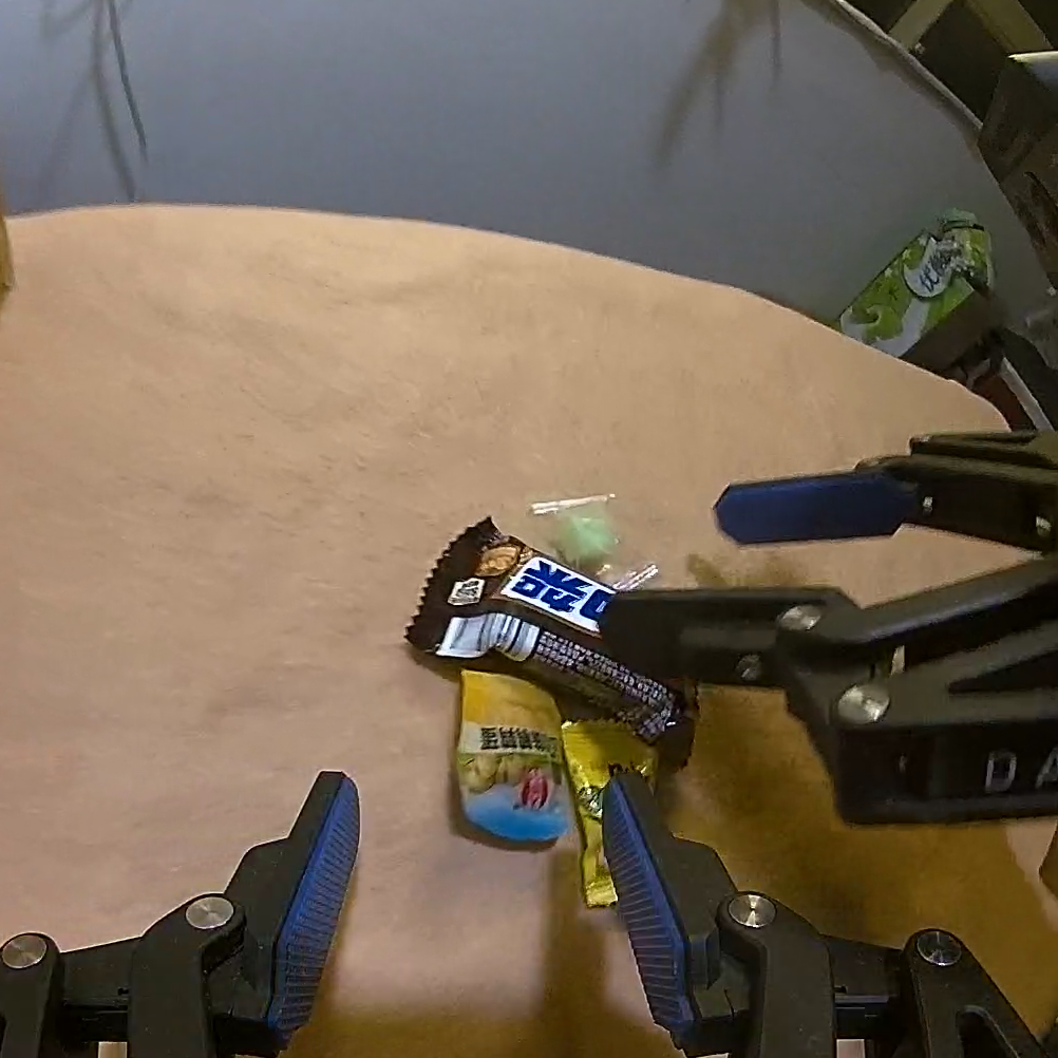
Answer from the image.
farther from lens, the brown chocolate bar at (545, 638) or the small green wrapped candy at (582, 537): the small green wrapped candy
longest side of the yellow snack packet at (508, 764): 4.2 centimetres
less depth (the yellow snack packet at (508, 764) vs the green box at (925, 279)): the yellow snack packet
